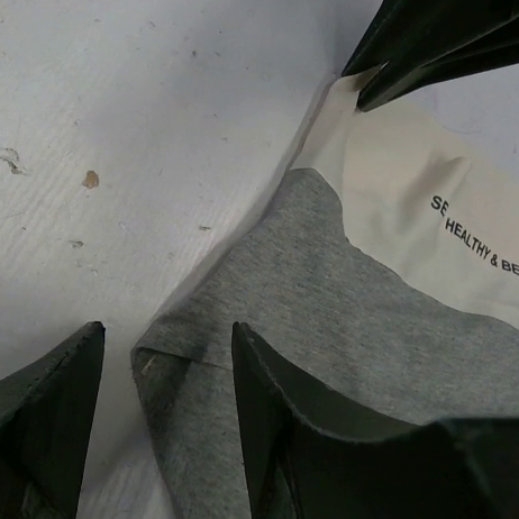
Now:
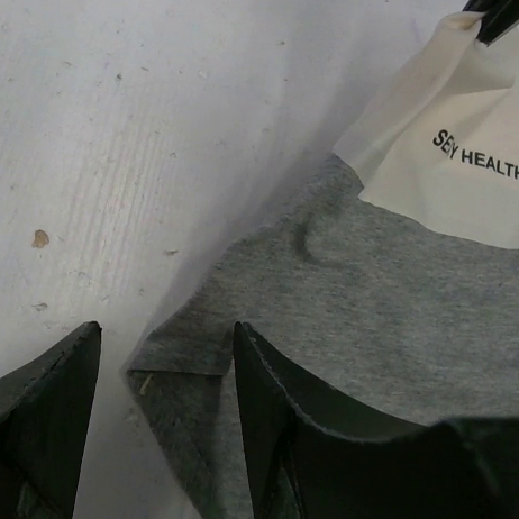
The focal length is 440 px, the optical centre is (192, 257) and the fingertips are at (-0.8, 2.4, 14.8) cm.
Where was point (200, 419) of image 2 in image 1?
[188, 407]
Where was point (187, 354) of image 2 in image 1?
[191, 340]
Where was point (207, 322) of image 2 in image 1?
[215, 310]
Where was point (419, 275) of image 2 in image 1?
[394, 317]
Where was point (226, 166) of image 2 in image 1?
[265, 166]
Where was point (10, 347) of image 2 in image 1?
[40, 276]
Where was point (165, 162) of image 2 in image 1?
[217, 144]
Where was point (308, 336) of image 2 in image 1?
[295, 348]
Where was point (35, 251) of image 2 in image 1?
[84, 189]
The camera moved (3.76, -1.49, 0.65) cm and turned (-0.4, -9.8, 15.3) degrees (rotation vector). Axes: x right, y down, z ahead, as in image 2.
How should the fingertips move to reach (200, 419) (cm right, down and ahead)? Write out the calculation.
In image 1: (188, 407)
Lens distortion: small
Without the rotation = (188, 407) rotated by (0.4, 9.8, -15.3) degrees = (303, 392)
Parallax in x = 303 − 200 = 103 px
Pixels from centre = 303 − 192 = 111 px
Depth = (focal length × move right − pixels from centre × move ahead) / parallax = (440 × 3.76 − 111 × 0.65) / 103 = (1654.4 − 72.15) / 103 = 1582.25 / 103 = 15.4 cm
Right of the camera = (x − centre x) × depth / focal length = (200 − 192) × 15.4 / 440 = 0.3 cm
Down from the camera = (y − centre y) × depth / focal length = (419 − 257) × 15.4 / 440 = 5.7 cm
Offset = (right, down, depth) − fingertips = (0.3, 5.7, 15.4) − (-0.8, 2.4, 14.8) = (1.1, 3.3, 0.6) cm
If I closed now, would that point be between the fingertips? no
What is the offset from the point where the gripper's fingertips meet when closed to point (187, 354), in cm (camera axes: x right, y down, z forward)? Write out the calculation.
In image 1: (191, 340)
Lens distortion: small
Without the rotation = (191, 340) rotated by (0.4, 9.8, -15.3) degrees = (288, 326)
Parallax in x = 288 − 187 = 101 px
Pixels from centre = 288 − 192 = 96 px
Depth = (focal length × move right − pixels from centre × move ahead) / parallax = (440 × 3.76 − 96 × 0.65) / 101 = (1654.4 − 62.4) / 101 = 1592 / 101 = 15.8 cm
Right of the camera = (x − centre x) × depth / focal length = (187 − 192) × 15.8 / 440 = -0.2 cm
Down from the camera = (y − centre y) × depth / focal length = (354 − 257) × 15.8 / 440 = 3.5 cm
Offset = (right, down, depth) − fingertips = (-0.2, 3.5, 15.8) − (-0.8, 2.4, 14.8) = (0.6, 1.1, 1.0) cm
If I closed now, would that point be between the fingertips? maybe
